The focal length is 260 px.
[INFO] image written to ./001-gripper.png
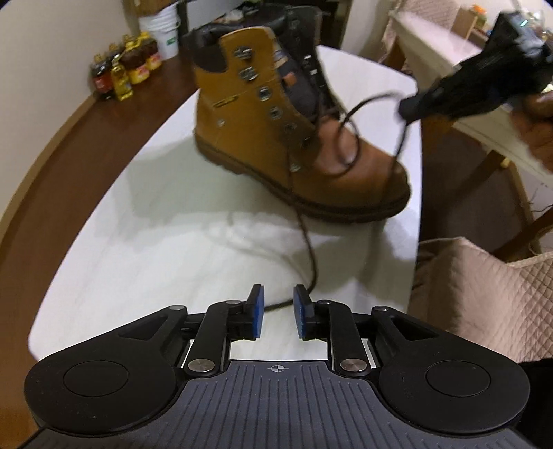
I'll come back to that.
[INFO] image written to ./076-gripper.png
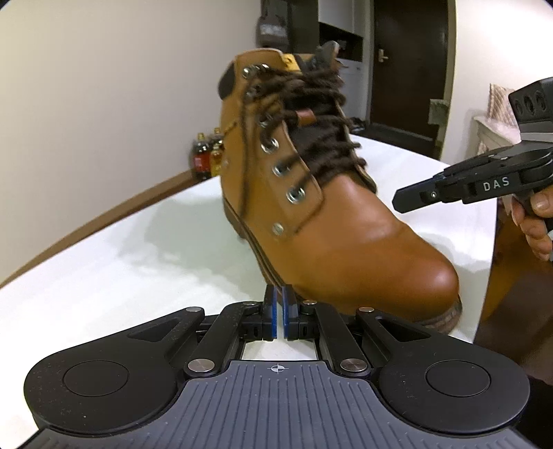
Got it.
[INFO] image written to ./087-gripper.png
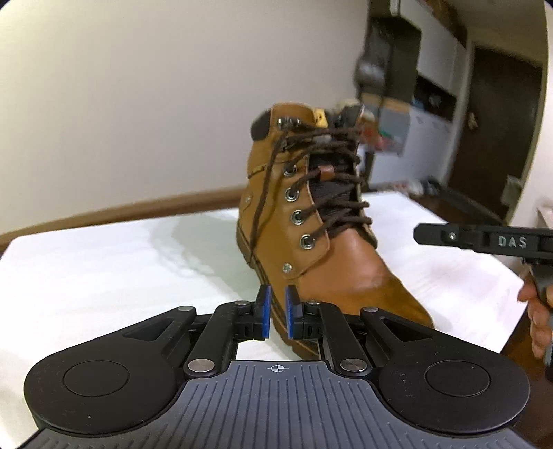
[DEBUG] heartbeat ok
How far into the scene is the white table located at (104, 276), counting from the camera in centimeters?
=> 28.9 centimetres
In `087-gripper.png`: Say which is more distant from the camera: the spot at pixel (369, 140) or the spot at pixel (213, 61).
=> the spot at pixel (369, 140)
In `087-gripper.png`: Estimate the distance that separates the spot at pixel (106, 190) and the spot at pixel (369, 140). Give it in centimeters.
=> 233.9 centimetres
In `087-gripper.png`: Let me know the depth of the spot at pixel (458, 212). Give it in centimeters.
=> 265.4 centimetres
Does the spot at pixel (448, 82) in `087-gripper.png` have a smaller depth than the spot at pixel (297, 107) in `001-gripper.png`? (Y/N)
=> N
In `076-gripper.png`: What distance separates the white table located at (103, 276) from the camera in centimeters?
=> 23.7 centimetres
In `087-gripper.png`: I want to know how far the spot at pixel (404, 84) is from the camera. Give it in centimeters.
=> 221.5 centimetres
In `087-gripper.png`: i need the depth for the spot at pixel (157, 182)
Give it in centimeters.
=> 184.0 centimetres
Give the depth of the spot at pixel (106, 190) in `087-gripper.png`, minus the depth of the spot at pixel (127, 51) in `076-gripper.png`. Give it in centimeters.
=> 43.0 centimetres
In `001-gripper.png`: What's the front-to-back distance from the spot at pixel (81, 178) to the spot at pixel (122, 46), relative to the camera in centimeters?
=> 25.3 centimetres
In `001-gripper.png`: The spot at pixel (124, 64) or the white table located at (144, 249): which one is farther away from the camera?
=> the spot at pixel (124, 64)
